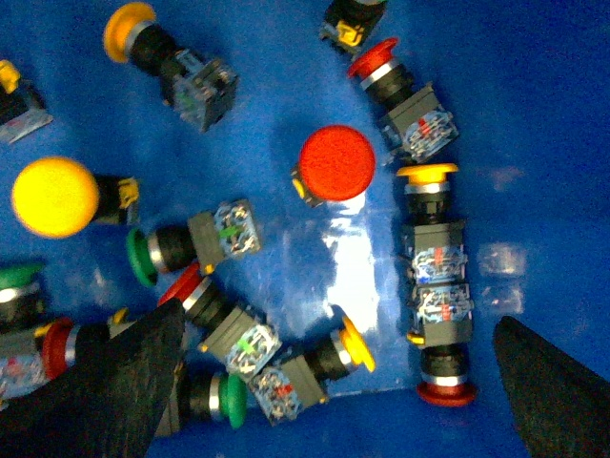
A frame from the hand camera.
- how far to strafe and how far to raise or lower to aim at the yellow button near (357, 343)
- 2.3cm to the right, 10.1cm down
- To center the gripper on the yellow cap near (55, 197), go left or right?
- left
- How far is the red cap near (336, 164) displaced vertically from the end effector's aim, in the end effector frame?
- 0.6cm up
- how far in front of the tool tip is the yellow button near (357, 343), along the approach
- 8.8cm
